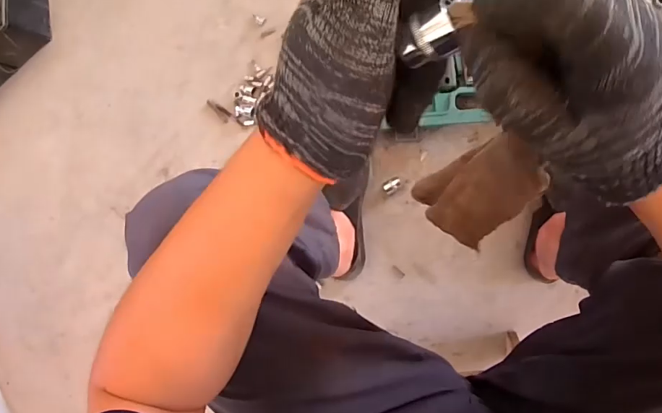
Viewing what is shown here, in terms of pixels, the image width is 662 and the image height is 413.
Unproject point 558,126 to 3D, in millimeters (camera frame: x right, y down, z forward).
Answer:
(92, -31, 161)

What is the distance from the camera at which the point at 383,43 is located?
17.9 centimetres

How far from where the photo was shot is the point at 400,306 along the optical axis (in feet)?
2.584

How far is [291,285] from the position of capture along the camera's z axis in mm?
398

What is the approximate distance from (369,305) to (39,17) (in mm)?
1113

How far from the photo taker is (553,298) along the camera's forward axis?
725 millimetres

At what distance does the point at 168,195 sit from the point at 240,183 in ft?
0.504

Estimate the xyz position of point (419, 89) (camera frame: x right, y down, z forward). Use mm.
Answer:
(45, -60, 219)

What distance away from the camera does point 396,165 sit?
2.528 ft

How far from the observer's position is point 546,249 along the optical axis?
63.6 cm

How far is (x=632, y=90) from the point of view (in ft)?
0.426

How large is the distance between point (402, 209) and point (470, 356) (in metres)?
0.299

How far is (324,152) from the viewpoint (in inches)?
8.04

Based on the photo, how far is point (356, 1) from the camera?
0.171 metres

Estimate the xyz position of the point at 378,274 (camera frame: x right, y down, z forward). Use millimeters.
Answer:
(86, 123, 794)
